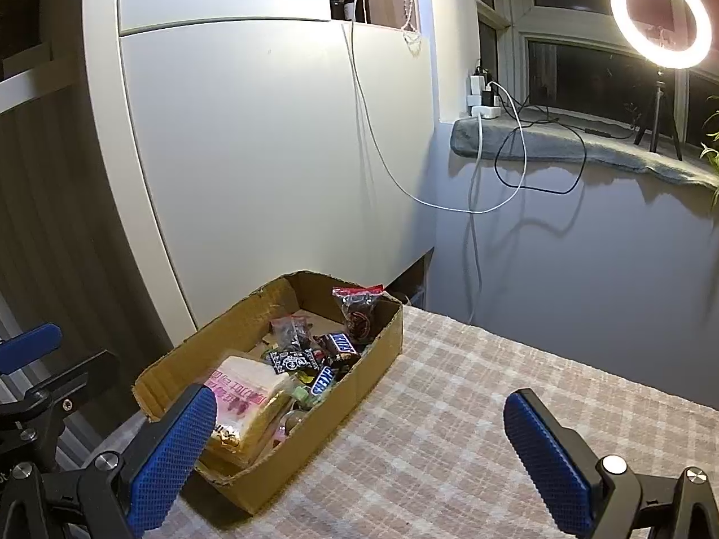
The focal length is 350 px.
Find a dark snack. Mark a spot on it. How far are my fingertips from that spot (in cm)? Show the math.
Where the fingertips would meet: at (360, 386), depth ≈ 12.9 cm
Dark snack: at (356, 301), depth ≈ 37.8 cm
Ahead = object depth - fingertip depth = 37.8 - 12.9 = 24.9 cm
Right of the fingertips ≈ -0.2 cm
Down from the fingertips ≈ -2.5 cm
Straight-line distance = sqrt(ahead^2 + right^2 + down^2) = sqrt(24.9^2 + (-0.2)^2 + (-2.5)^2) = 25.0 cm
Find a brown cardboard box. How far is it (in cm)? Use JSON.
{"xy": [241, 329], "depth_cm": 39.5}
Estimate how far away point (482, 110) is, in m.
0.733
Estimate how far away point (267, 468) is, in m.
0.227
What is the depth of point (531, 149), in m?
0.597
